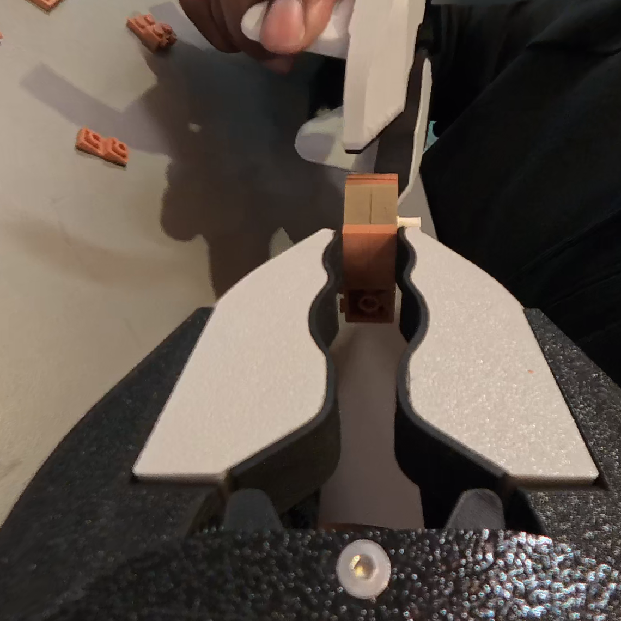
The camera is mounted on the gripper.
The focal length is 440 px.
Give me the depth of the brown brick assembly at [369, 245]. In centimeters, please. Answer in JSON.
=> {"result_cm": 12.5}
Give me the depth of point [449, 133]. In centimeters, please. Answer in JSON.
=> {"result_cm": 34.8}
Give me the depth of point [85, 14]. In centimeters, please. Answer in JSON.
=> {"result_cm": 19.7}
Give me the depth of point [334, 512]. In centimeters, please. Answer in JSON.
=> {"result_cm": 16.8}
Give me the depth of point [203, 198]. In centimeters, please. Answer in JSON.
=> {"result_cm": 19.5}
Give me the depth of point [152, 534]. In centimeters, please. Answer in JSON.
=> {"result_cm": 6.2}
